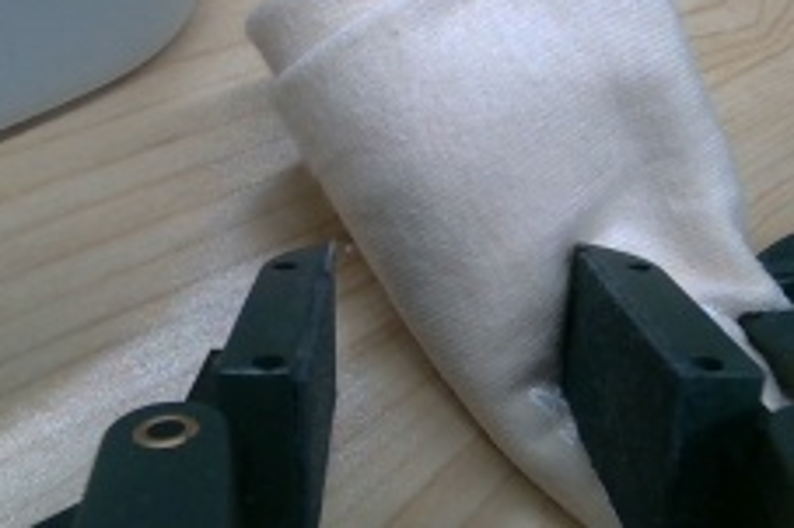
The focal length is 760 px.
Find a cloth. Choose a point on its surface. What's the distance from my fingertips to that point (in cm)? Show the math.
Where the fingertips would meet: pixel (446, 317), depth ≈ 11.4 cm
Cloth: pixel (498, 113), depth ≈ 8.9 cm
Ahead = object depth - fingertip depth = 8.9 - 11.4 = -2.5 cm
Right of the fingertips ≈ 0.4 cm
Down from the fingertips ≈ -2.5 cm
Total distance = sqrt(ahead^2 + right^2 + down^2) = sqrt((-2.5)^2 + 0.4^2 + (-2.5)^2) = 3.6 cm
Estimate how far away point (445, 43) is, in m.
0.088
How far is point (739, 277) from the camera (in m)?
0.097
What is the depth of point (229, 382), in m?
0.070
